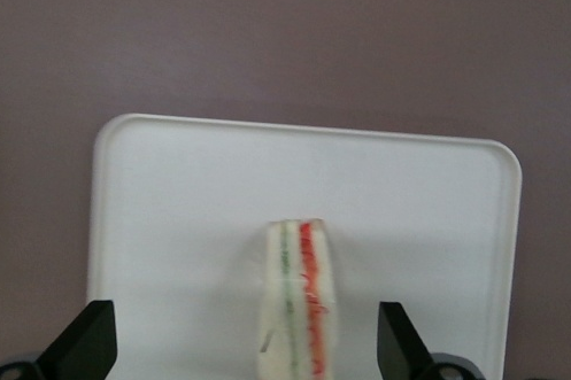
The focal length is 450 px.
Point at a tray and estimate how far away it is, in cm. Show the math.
Location: (419, 210)
Opposite edges: (90, 262), (509, 291)
Size in pixels = √((509 - 90)² + (291 - 262)²) = 420 px
True size ≈ 38.7 cm
Depth = focal length × true size / size in pixels = 450 × 38.7 / 420 = 41.5 cm
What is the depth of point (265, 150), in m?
0.398
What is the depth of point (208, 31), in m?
0.392
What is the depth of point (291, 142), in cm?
40.0
